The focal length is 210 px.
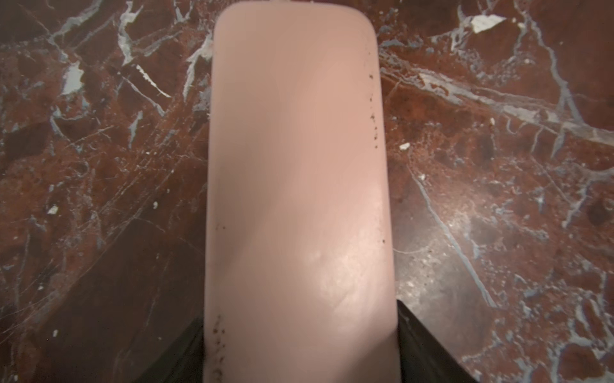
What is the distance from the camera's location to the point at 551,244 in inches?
3.96

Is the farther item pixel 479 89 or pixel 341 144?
pixel 479 89

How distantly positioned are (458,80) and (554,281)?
10.1 centimetres

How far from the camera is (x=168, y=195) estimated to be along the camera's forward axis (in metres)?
0.12

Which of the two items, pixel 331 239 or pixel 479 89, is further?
pixel 479 89

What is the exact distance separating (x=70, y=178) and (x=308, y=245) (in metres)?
0.15

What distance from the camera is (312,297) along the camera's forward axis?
2.96 inches

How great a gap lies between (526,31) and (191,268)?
0.21m

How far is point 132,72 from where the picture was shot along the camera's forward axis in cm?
13.5

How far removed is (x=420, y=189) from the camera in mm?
109

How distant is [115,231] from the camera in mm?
123

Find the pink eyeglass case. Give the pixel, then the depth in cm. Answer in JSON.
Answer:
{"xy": [298, 166], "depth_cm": 8.3}

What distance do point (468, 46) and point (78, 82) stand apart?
23.5 cm

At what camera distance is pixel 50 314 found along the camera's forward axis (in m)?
0.12

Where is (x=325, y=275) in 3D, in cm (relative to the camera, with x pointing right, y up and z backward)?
(0.7, -2.8, -7.7)

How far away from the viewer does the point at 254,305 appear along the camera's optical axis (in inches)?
2.90

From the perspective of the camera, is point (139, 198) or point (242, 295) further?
point (139, 198)

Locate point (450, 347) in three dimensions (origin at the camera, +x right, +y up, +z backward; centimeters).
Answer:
(6.7, -6.8, -9.9)
